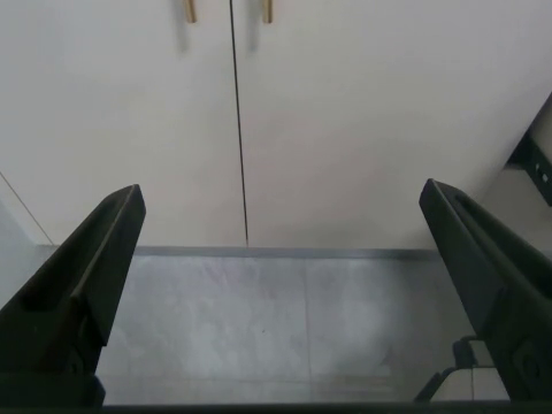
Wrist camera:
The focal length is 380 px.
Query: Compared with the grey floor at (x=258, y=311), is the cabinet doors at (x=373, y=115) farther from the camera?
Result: no
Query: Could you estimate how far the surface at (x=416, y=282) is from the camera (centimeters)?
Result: Roughly 88 cm from the viewpoint.
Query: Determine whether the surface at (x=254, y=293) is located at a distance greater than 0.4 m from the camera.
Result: yes
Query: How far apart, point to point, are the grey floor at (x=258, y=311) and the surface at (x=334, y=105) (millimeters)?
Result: About 498 mm apart.
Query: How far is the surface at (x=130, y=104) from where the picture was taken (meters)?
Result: Approximately 0.50 m.
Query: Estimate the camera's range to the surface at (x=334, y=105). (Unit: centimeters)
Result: Around 51 cm.
